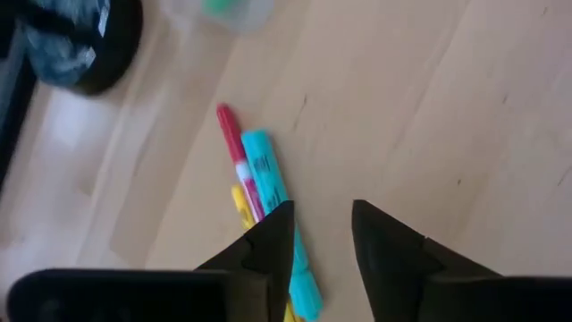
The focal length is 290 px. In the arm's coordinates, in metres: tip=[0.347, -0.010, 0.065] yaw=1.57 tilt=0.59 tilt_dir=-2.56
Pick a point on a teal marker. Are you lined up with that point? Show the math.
Teal marker: at (269, 189)
Going straight down, the gripper lands at: (348, 209)
Gap right in the image: about -0.048 m
Gap up in the image: about 0.013 m
Image right, in the arm's axes = (cos(yaw), sin(yaw)) = (cos(1.57), sin(1.57)) = (0.001, 1.000)
Image up, in the arm's axes = (-sin(yaw), cos(yaw)) = (-1.000, 0.001)
Move = gap right * image right + gap up * image up = -0.048 * (0.001, 1.000) + 0.013 * (-1.000, 0.001) = (-0.013, -0.048) m
Goal = tip + move = (0.347, -0.010) + (-0.013, -0.048) = (0.334, -0.058) m
Distance to move = sqrt((-0.013)^2 + (-0.048)^2) = 0.050 m
Lined up (within 0.02 m)? 0.050 >= 0.02, so no
